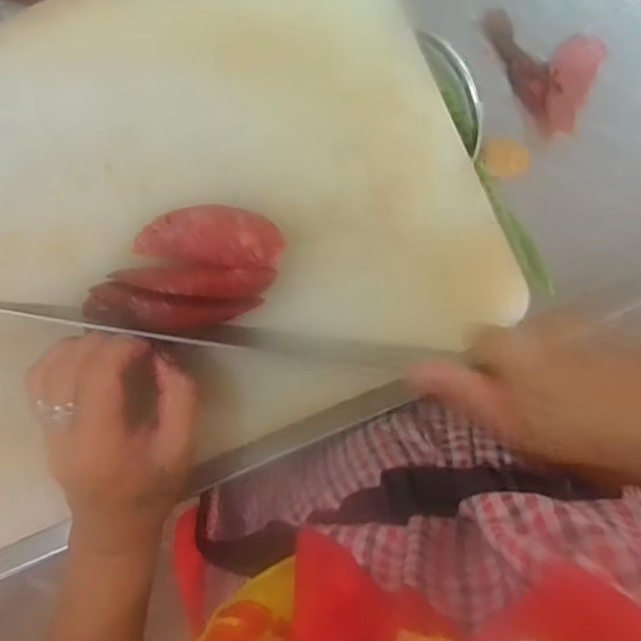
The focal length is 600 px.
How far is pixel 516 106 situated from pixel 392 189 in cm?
10.0

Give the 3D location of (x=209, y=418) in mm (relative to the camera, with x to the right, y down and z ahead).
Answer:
(-65, 55, 346)

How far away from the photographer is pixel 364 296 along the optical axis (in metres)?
0.358

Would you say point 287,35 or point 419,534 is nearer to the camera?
point 419,534

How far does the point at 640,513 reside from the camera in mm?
245

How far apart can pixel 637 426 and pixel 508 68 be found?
0.219 metres

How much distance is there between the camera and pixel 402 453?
0.354 metres

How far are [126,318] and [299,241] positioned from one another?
11.1 cm

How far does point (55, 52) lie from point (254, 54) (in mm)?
122

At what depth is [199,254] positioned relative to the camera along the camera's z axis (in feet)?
1.097

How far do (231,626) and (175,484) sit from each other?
101mm

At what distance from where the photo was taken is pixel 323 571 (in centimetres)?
24.9

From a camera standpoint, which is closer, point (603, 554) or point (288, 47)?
point (603, 554)

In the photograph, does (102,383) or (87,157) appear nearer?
(102,383)

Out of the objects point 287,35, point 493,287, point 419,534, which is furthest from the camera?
point 493,287

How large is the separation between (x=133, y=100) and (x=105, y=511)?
0.228 metres

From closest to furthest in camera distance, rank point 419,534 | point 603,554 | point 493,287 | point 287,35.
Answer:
point 603,554
point 419,534
point 287,35
point 493,287

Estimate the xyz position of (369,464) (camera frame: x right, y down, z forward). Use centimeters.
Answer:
(2.3, 7.6, 35.3)

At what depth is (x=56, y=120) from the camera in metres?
0.325

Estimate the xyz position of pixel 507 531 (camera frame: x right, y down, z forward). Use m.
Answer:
(0.061, 0.070, 0.234)

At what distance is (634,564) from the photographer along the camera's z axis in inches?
7.93

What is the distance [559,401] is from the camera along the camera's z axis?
296mm

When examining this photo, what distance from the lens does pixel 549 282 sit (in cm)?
38.5
